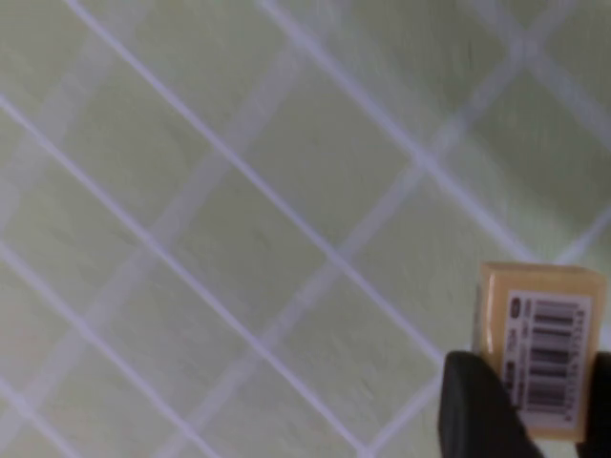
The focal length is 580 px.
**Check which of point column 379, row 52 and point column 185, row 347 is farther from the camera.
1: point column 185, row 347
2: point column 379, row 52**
1

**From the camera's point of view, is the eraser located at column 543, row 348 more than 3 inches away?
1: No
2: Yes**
2

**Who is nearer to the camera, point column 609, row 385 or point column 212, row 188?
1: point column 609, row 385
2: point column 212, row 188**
1

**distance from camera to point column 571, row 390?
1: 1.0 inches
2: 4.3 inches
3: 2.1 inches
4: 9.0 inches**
2

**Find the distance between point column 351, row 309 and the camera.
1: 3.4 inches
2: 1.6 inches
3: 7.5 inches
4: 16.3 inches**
3

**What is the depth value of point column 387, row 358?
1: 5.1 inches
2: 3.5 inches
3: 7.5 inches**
3

